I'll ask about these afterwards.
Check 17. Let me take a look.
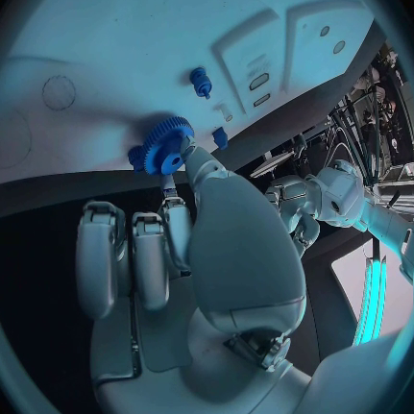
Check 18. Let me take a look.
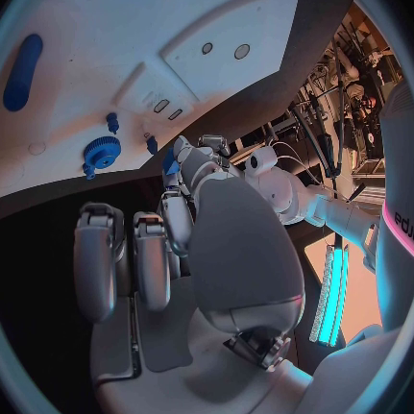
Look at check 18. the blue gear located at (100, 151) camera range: 14 centimetres
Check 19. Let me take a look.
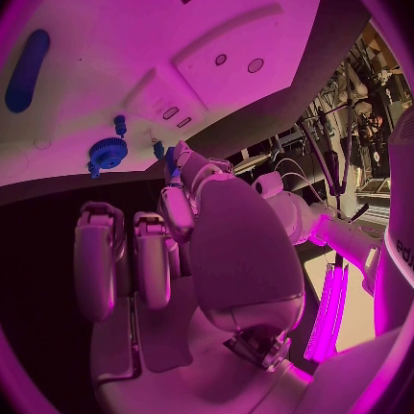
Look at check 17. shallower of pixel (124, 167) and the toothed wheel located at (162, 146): the toothed wheel located at (162, 146)
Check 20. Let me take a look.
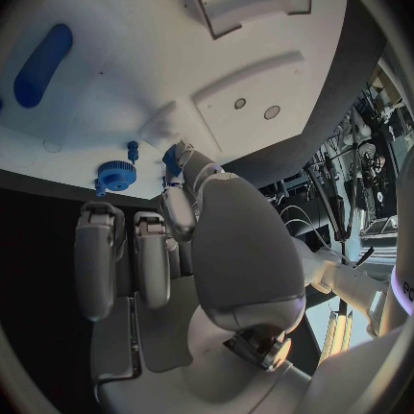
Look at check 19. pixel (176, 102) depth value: 13 centimetres
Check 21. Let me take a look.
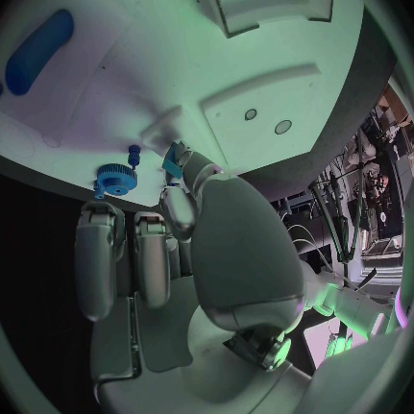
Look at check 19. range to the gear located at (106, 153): 14 centimetres
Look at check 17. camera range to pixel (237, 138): 25 centimetres
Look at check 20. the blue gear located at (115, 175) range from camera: 15 centimetres
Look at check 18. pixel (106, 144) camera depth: 14 centimetres
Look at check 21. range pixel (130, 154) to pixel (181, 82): 8 centimetres
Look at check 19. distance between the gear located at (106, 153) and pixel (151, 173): 25 centimetres
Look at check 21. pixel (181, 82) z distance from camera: 8 centimetres
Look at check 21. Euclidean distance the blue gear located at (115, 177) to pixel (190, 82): 14 centimetres
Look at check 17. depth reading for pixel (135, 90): 7 centimetres
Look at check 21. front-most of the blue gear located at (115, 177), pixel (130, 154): pixel (130, 154)
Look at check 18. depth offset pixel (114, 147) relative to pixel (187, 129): -11 centimetres
